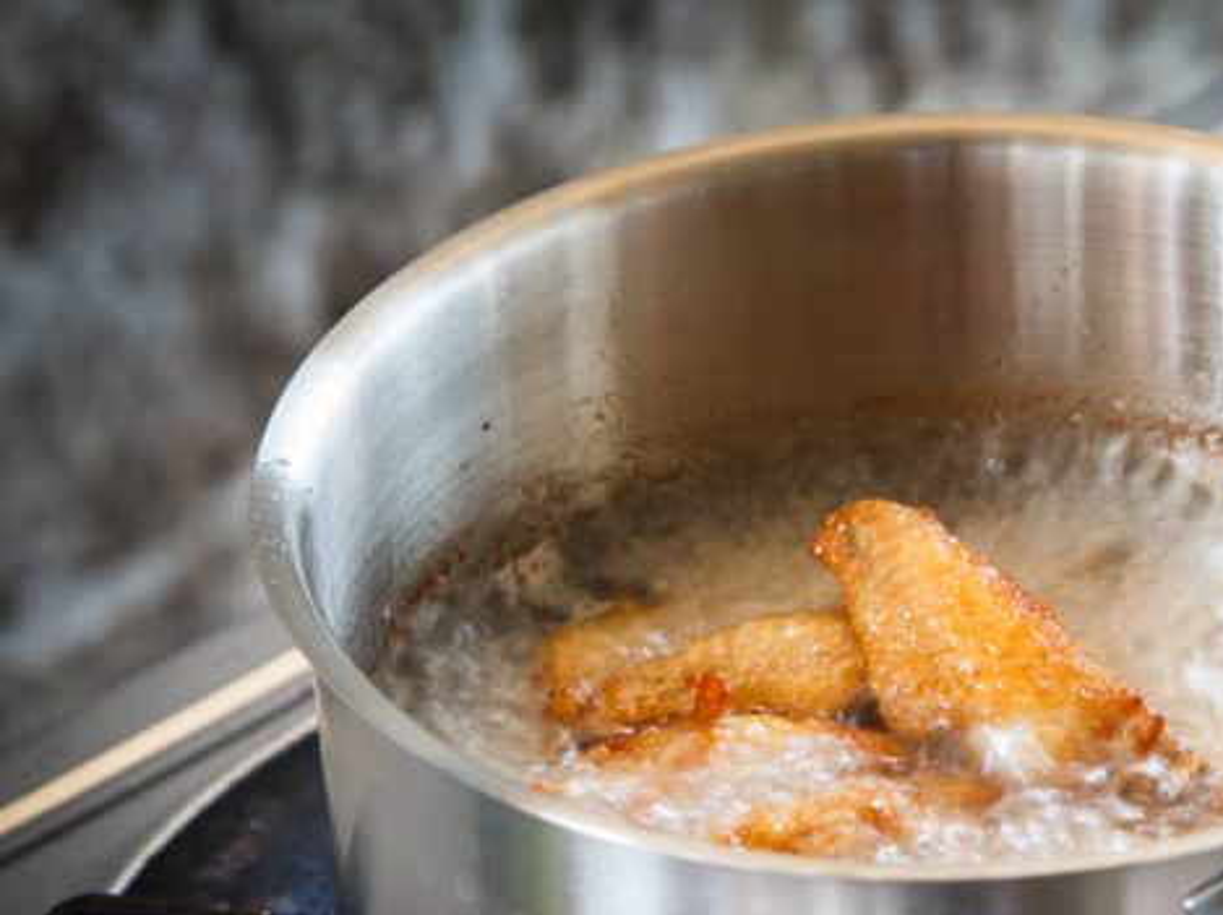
* **grip width for the breaded chicken piece at column 973, row 650:** 25 millimeters.
* **depth to the breaded chicken piece at column 973, row 650:** 506 millimeters.
